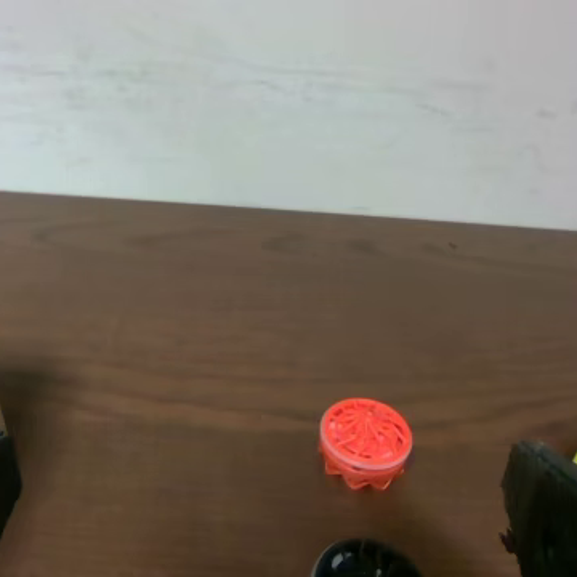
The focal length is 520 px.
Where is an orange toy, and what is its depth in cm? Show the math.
Location: (366, 431)
Edge pixels: (321, 441), (411, 446)
Apparent size = √((411 - 321)² + (446 - 441)²) = 90 px
Physical size ≈ 5.0 cm
Depth = focal length × physical size / apparent size = 520 × 5.0 / 90 = 28.9 cm
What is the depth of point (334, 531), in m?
0.27
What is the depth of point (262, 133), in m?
0.56
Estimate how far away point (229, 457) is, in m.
0.30
